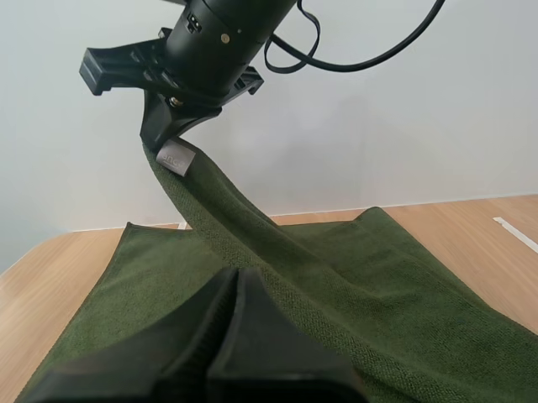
Vertical direction of the small grey label from the towel located at (394, 285) in the frame: up
With the small grey label as the reference, the towel located at (394, 285) lies to the right in the picture.
